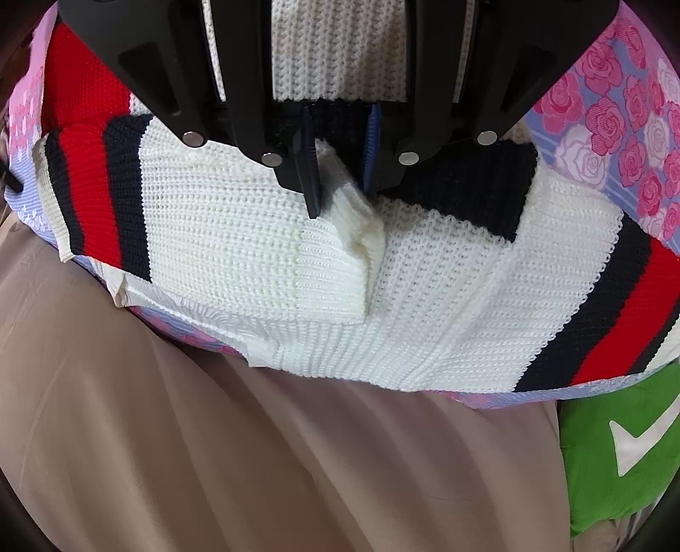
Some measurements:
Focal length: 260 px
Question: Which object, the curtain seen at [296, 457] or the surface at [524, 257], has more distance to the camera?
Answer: curtain seen at [296, 457]

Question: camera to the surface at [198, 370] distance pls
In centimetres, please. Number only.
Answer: 21.4

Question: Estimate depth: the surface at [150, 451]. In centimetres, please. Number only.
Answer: 10.7

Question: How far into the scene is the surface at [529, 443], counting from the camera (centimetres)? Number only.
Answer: 19.4

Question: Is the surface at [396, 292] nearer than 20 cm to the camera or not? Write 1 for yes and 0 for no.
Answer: 1

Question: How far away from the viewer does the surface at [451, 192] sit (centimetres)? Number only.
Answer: 11.0

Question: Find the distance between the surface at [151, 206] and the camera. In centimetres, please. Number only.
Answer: 12.9

